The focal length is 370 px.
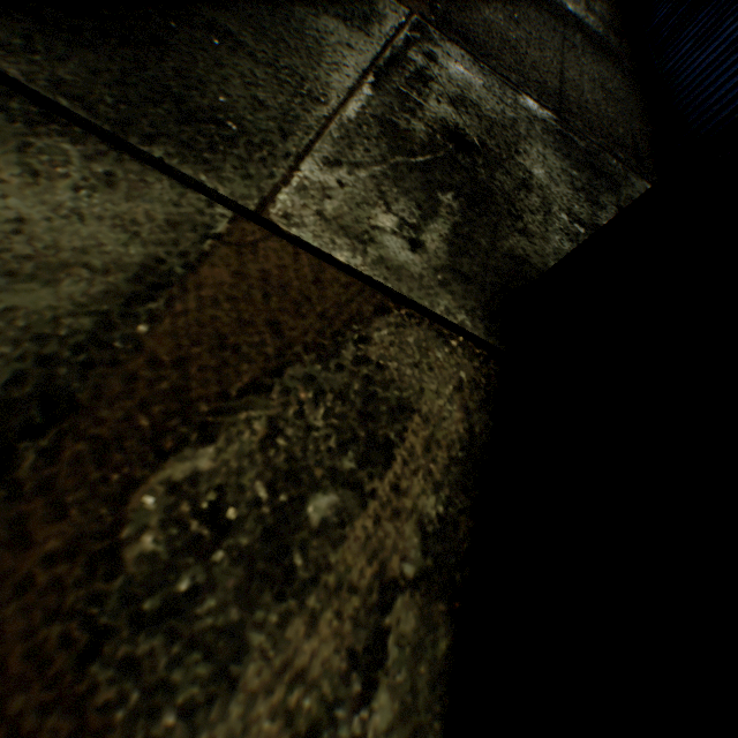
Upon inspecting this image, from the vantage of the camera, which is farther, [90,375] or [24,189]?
[24,189]

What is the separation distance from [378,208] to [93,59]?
1900 mm

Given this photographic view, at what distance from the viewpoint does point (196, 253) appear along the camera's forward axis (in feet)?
6.33

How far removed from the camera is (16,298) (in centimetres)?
152

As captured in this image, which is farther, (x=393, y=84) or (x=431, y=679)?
(x=393, y=84)

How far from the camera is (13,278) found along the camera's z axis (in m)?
1.55

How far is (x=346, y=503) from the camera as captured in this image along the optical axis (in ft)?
5.55

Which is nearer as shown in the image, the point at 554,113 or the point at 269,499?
the point at 269,499

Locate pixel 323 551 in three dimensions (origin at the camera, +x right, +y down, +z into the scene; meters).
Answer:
(-0.19, 0.78, 1.57)

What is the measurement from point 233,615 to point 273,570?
0.19 m

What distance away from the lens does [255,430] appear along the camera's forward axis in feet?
5.48

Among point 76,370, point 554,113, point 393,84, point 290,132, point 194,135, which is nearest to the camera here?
point 76,370

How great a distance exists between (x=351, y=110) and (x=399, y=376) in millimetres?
2370

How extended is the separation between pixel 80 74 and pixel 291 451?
2.48 metres

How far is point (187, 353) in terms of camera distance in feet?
5.57

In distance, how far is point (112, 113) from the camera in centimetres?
209

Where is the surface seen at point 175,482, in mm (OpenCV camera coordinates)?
(-769, 452, 1469)

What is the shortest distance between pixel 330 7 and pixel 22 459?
4.58m

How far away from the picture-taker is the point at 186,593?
4.39 feet

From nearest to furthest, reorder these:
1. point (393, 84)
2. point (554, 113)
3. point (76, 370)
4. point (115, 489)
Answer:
point (115, 489) → point (76, 370) → point (393, 84) → point (554, 113)

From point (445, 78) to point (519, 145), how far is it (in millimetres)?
1063

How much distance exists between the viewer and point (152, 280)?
178 cm

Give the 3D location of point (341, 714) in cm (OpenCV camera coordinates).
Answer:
(-10, 128, 137)
